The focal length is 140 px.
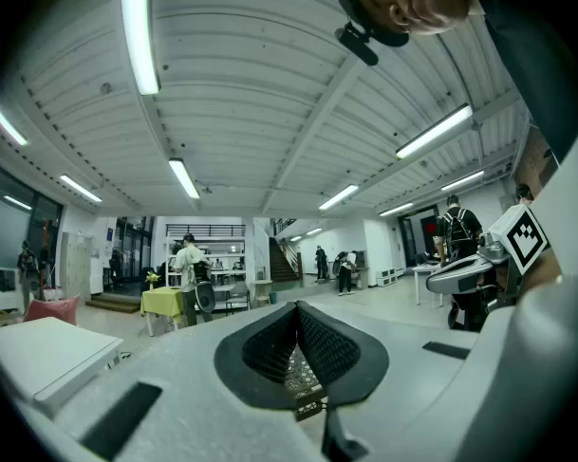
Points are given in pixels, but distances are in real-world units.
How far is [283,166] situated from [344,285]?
11.590ft

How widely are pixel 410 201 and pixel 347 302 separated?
3.808m

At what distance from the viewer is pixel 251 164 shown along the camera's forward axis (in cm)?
234.2

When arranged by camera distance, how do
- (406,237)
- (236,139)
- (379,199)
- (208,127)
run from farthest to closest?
(406,237)
(379,199)
(236,139)
(208,127)

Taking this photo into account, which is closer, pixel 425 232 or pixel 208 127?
pixel 208 127

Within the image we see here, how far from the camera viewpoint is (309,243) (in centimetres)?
676.5

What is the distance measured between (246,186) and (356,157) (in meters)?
2.210

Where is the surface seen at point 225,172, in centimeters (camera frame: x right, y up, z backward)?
(-118.6, 109.8, -244.5)

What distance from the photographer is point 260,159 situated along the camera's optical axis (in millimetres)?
2255

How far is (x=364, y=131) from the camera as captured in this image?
1.680 meters

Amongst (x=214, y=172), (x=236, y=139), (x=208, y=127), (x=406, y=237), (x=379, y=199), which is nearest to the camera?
(x=208, y=127)

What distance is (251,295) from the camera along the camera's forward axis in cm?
349.2

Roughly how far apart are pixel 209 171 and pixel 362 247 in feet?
15.867

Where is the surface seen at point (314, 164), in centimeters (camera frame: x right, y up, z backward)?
(46.8, 122.8, -248.0)

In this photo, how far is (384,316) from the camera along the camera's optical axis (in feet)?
6.727

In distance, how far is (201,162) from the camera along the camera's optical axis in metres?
2.072

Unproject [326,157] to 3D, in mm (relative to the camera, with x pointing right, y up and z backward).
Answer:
(653, 1288, -2279)

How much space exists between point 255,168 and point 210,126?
1.100 meters

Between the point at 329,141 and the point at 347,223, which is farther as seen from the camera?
the point at 347,223

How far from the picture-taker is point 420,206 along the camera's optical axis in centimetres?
414.2

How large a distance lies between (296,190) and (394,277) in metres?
4.496

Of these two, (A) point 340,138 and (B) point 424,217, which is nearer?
(A) point 340,138

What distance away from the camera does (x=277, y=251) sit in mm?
6286
